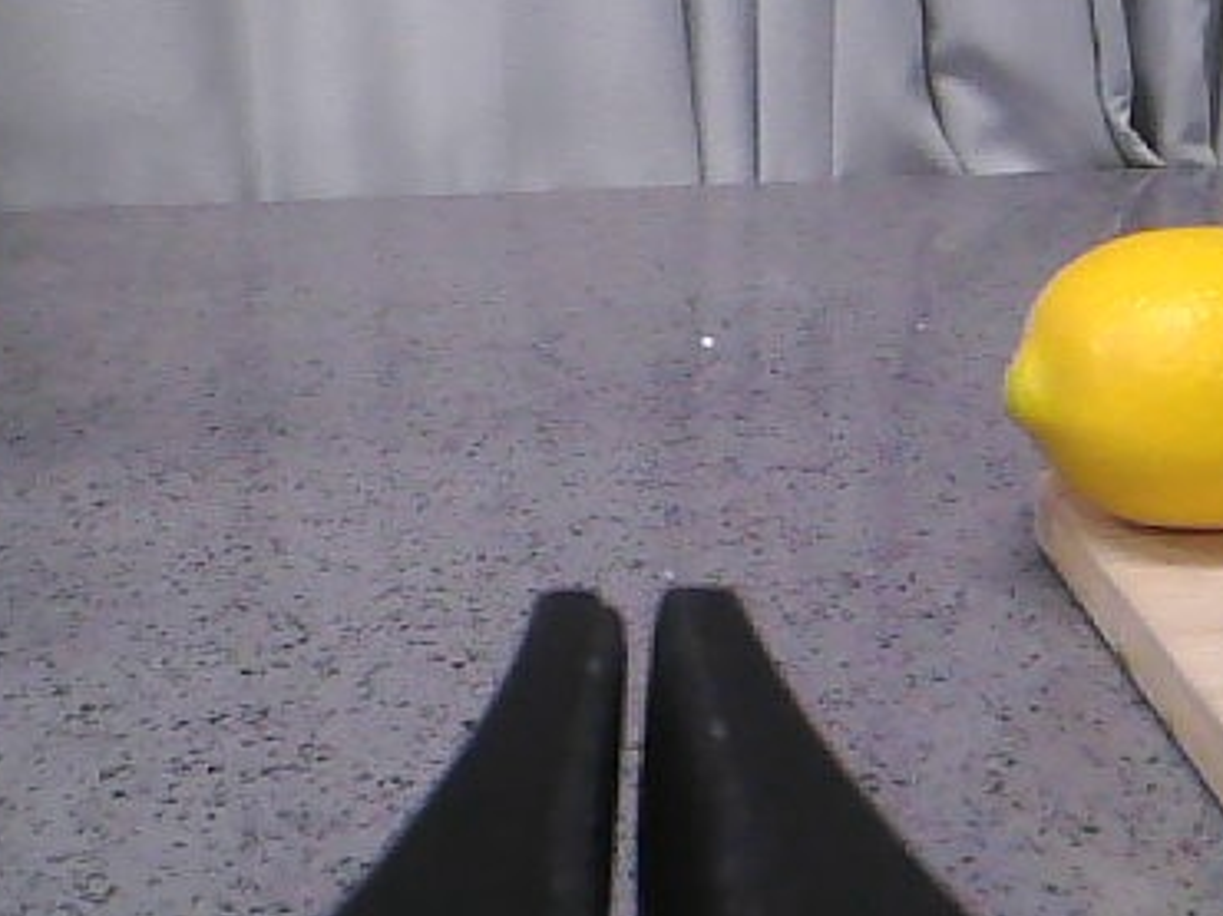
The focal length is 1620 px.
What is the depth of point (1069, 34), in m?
0.705
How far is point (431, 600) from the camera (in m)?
0.373
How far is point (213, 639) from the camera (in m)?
0.360
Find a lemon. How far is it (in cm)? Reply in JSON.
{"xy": [1208, 375], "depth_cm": 32.6}
